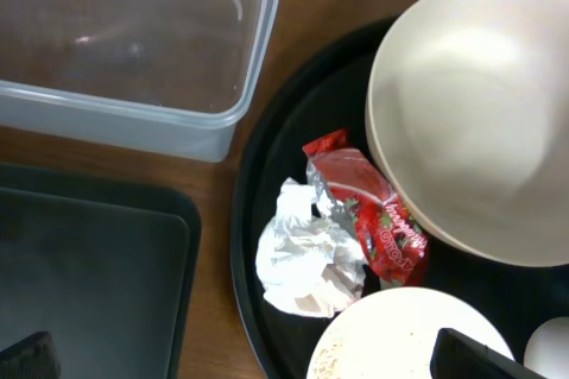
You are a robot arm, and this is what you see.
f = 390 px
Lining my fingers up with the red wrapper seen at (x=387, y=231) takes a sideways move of 0.091 metres right.
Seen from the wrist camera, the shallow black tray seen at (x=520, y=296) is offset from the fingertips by 0.200 metres right.
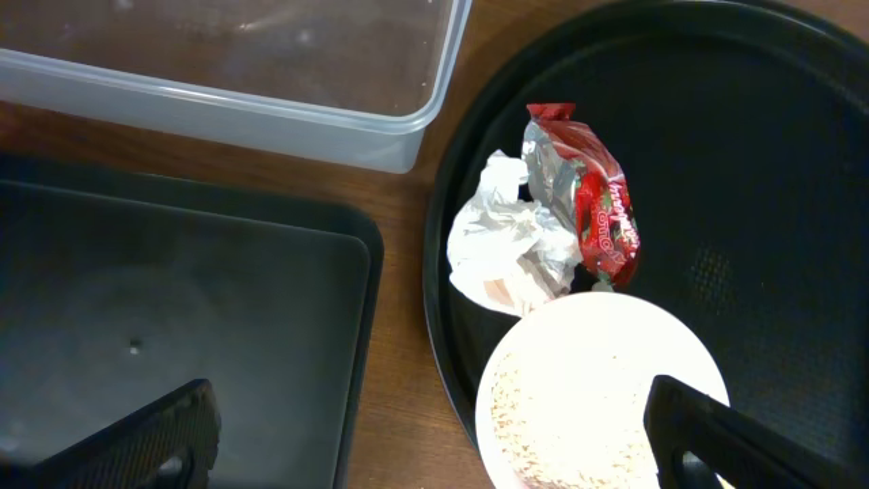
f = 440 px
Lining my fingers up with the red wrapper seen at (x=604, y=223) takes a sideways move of 0.091 metres right.
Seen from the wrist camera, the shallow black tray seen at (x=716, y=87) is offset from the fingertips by 0.192 metres right.
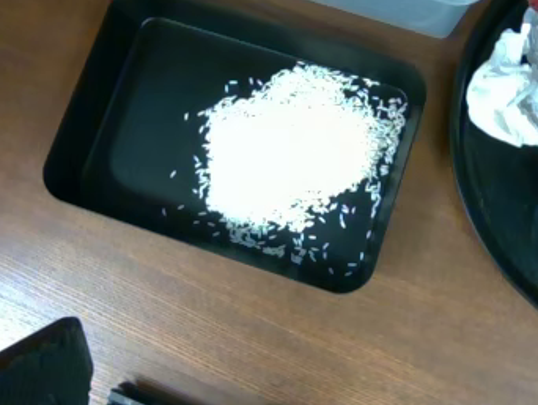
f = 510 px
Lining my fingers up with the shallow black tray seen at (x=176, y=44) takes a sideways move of 0.145 metres left.
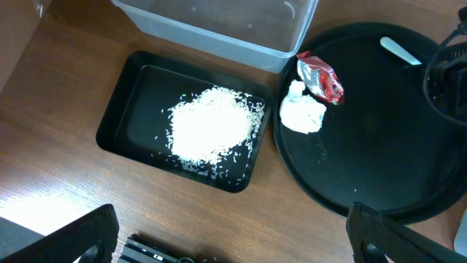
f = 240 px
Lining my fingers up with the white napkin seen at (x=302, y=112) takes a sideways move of 0.116 metres right.
